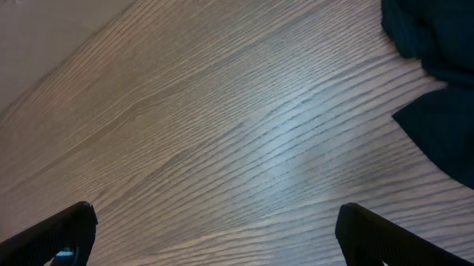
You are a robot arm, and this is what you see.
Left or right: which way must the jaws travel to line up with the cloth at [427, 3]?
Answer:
Looks like right.
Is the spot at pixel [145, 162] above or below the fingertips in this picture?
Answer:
In the picture, the spot at pixel [145, 162] is above the fingertips.
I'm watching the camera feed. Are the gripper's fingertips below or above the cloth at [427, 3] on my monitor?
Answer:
In the frame, the gripper's fingertips are below the cloth at [427, 3].
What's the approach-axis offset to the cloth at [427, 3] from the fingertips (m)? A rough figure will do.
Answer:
About 0.20 m, forward only.
